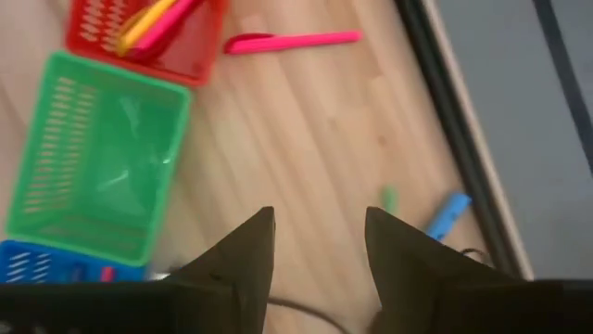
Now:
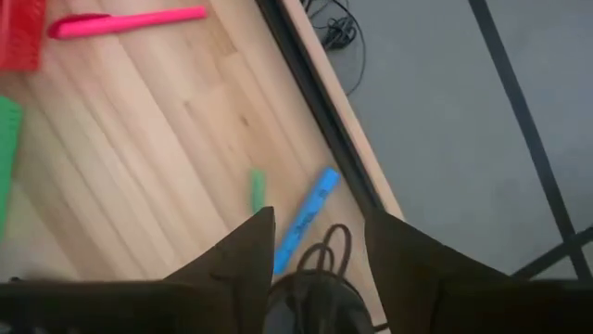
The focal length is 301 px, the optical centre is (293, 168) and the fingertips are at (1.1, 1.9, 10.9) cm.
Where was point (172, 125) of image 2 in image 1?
[316, 140]
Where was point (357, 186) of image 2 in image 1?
[487, 213]
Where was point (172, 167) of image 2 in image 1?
[311, 178]
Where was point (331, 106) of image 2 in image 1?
[469, 136]
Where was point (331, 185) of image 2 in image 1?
[460, 210]
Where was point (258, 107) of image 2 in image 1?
[397, 130]
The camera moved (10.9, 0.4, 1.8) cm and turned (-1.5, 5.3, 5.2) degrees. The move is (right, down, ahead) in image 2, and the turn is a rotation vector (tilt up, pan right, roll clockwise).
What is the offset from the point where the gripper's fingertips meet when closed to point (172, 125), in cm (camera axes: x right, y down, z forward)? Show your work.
Same point in image 1: (316, 140)
Lens distortion: small
With the camera's turn undone = (316, 140) rotated by (1.5, -5.3, -5.2) degrees = (285, 131)
Parallax in x = 285 − 172 = 113 px
Pixels from centre = 285 − 293 = -8 px
Depth = (focal length × move right − pixels from centre × move ahead) / parallax = (301 × 10.9 − (-8) × 1.8) / 113 = (3280.9 − (-14.4)) / 113 = 3295.3 / 113 = 29.2 cm
Right of the camera = (x − centre x) × depth / focal length = (172 − 293) × 29.2 / 301 = -11.7 cm
Down from the camera = (y − centre y) × depth / focal length = (125 − 168) × 29.2 / 301 = -4.2 cm
From the fingertips = (right, down, depth) − fingertips = (-11.7, -4.2, 29.2) − (1.1, 1.9, 10.9) = (-12.8, -6.1, 18.3) cm
Between the fingers? no
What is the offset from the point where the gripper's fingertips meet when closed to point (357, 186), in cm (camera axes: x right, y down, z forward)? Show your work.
Same point in image 1: (487, 213)
Lens distortion: small
With the camera's turn undone = (487, 213) rotated by (1.5, -5.3, -5.2) degrees = (452, 187)
Parallax in x = 452 − 357 = 95 px
Pixels from centre = 452 − 293 = 159 px
Depth = (focal length × move right − pixels from centre × move ahead) / parallax = (301 × 10.9 − 159 × 1.8) / 95 = (3280.9 − 286.2) / 95 = 2994.7 / 95 = 31.5 cm
Right of the camera = (x − centre x) × depth / focal length = (357 − 293) × 31.5 / 301 = 6.7 cm
Down from the camera = (y − centre y) × depth / focal length = (186 − 168) × 31.5 / 301 = 1.9 cm
From the fingertips = (right, down, depth) − fingertips = (6.7, 1.9, 31.5) − (1.1, 1.9, 10.9) = (5.6, 0.0, 20.6) cm
Between the fingers? no
